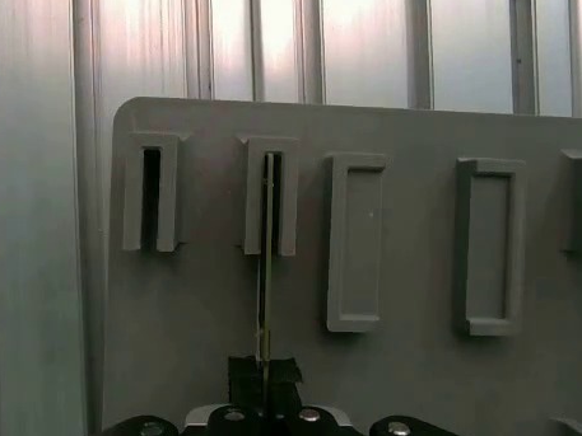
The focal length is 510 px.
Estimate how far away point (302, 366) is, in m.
0.17
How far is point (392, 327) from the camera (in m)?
0.17
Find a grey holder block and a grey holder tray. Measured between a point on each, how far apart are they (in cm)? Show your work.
Grey holder block: at (355, 174), depth ≈ 16.5 cm
Grey holder tray: at (455, 279), depth ≈ 17.1 cm
Gap across the image ≈ 5.0 cm
Depth gap = 17.1 − 16.5 = 0.6 cm
Straight-line distance = √(gap across the image² + depth gap²) = √(5.0² + 0.6²) = 5.0 cm
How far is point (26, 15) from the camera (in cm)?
17.8
